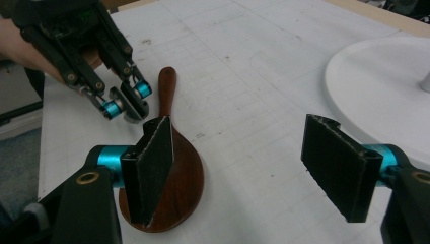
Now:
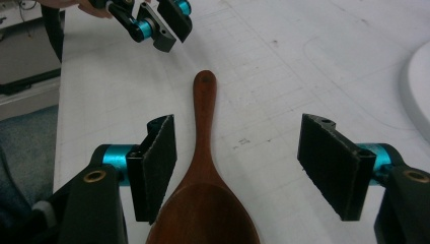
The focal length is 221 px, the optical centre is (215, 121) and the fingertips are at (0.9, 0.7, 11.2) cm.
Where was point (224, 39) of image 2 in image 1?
[186, 58]
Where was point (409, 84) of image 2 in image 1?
[325, 81]
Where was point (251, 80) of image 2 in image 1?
[206, 89]
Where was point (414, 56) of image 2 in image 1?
[330, 60]
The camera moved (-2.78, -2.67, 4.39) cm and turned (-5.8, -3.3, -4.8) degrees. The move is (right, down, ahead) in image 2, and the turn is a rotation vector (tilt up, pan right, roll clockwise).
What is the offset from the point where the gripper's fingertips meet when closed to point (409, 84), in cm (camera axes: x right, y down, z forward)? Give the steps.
Match in image 1: (325, 81)
Lens distortion: small
With the camera's turn undone = (325, 81) rotated by (5.8, 3.3, 4.8) degrees = (348, 66)
Disparity in x = 348 - 409 = -61 px
Pixels from centre = 348 - 215 = 133 px
Depth = (focal length * move right - pixels from centre * move ahead) / disparity = (221 * (-2.78) - 133 * 4.39) / (-61) = (-614.38 - 583.87) / (-61) = -1198.25 / (-61) = 19.6 cm
Right of the camera ≈ 17.4 cm
Down from the camera ≈ -3.3 cm
From the fingertips = (right, down, depth) - fingertips = (17.4, -3.3, 19.6) - (0.9, 0.7, 11.2) = (16.5, -4.0, 8.4) cm
Would the fingertips close on that exact spot? no
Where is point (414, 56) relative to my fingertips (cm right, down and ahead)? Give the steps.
Match in image 1: (330, 60)
Lens distortion: small
With the camera's turn undone = (330, 60) rotated by (5.8, 3.3, 4.8) degrees = (357, 44)
Disparity in x = 357 - 414 = -57 px
Pixels from centre = 357 - 215 = 142 px
Depth = (focal length * move right - pixels from centre * move ahead) / disparity = (221 * (-2.78) - 142 * 4.39) / (-57) = (-614.38 - 623.38) / (-57) = -1237.76 / (-57) = 21.7 cm
Right of the camera ≈ 19.7 cm
Down from the camera ≈ -6.5 cm
From the fingertips = (right, down, depth) - fingertips = (19.7, -6.5, 21.7) - (0.9, 0.7, 11.2) = (18.8, -7.2, 10.5) cm
Would the fingertips close on that exact spot? no
